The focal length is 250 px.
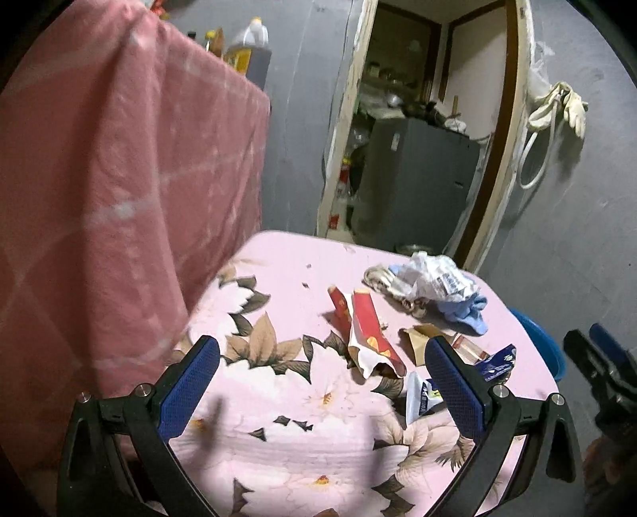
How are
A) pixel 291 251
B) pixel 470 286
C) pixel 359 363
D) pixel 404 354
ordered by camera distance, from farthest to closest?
pixel 291 251 → pixel 470 286 → pixel 404 354 → pixel 359 363

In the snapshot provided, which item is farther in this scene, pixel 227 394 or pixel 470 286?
pixel 470 286

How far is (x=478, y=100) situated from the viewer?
101.2 cm

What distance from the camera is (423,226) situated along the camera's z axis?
1.253 m

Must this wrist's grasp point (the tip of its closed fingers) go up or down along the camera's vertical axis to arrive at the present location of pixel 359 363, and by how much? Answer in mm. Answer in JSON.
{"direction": "down", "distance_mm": 39}

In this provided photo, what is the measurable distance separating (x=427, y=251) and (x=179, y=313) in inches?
46.23

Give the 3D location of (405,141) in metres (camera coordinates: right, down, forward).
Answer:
(0.412, -0.609, 1.008)

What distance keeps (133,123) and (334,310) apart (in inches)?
9.68

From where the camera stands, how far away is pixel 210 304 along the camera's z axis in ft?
0.728

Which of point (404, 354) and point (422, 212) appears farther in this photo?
point (422, 212)

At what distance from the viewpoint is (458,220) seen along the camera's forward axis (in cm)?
125.0

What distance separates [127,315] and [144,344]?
0.091 ft

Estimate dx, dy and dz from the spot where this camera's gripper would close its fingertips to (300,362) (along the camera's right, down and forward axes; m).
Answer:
(-0.015, 0.042, 0.058)

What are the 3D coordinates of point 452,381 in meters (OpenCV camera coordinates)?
(0.051, 0.044, 0.077)

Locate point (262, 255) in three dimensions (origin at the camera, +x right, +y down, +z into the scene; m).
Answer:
(-0.079, -0.018, 0.328)

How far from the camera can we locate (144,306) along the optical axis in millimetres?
135

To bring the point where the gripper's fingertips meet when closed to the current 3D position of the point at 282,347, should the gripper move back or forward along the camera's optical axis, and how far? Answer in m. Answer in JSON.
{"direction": "forward", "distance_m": 0.068}

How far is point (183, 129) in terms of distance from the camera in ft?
0.585

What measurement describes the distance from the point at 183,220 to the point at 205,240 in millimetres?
73

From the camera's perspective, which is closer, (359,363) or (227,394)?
(227,394)

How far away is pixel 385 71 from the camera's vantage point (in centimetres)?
149.6

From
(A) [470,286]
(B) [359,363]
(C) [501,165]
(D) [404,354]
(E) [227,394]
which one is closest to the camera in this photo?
(E) [227,394]

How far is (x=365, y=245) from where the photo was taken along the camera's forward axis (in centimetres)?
144.0

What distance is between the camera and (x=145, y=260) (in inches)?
5.15

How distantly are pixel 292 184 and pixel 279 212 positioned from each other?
10.6cm

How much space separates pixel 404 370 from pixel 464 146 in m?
1.328

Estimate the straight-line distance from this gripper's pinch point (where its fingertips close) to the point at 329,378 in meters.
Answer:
0.072
